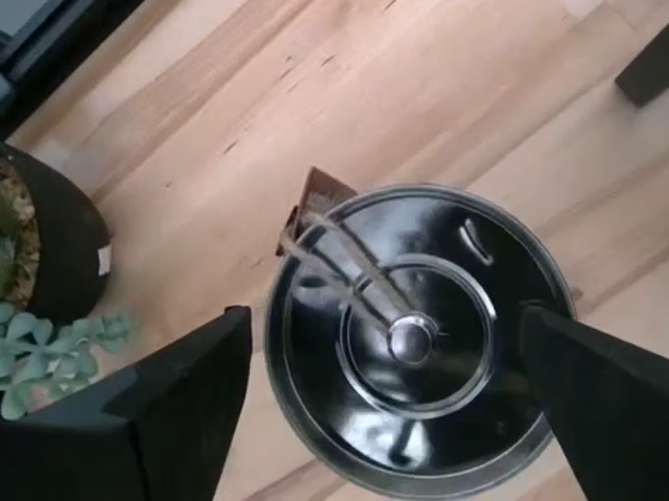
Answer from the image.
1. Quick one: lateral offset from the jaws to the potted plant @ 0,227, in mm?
Looks like 133 millimeters left.
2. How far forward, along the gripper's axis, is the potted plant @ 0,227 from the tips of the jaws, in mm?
About 54 millimeters along the axis.
